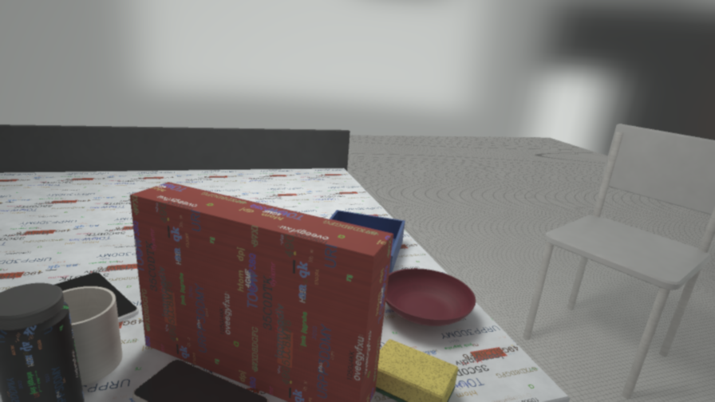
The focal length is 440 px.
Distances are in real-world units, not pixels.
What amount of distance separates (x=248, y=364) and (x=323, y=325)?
0.126 m

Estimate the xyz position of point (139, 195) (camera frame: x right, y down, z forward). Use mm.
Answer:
(-248, -6, 502)

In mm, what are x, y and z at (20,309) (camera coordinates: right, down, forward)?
(-305, 98, 399)

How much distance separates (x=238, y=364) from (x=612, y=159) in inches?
68.95

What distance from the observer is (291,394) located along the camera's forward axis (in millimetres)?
499

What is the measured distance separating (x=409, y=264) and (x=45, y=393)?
585mm

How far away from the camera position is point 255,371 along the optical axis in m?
0.510

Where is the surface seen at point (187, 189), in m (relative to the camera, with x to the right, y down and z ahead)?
(-0.206, -0.014, 0.533)

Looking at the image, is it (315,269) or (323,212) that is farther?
(323,212)

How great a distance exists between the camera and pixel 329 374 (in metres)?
0.468

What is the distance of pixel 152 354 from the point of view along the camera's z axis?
1.840ft

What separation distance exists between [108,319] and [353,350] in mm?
290

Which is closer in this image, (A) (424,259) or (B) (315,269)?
(B) (315,269)

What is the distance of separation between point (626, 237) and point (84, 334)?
1776 mm

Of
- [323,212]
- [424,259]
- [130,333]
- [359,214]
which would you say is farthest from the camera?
[323,212]

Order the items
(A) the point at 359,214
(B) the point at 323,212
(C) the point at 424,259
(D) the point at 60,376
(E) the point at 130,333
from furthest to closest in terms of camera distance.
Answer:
(B) the point at 323,212, (A) the point at 359,214, (C) the point at 424,259, (E) the point at 130,333, (D) the point at 60,376

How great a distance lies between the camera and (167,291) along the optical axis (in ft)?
1.731

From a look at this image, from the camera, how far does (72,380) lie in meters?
0.445

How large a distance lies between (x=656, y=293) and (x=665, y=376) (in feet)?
2.343

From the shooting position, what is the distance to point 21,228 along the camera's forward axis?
0.860 metres

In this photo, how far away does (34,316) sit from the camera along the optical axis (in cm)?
39.8

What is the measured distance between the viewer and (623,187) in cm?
177.1

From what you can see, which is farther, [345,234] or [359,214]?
[359,214]
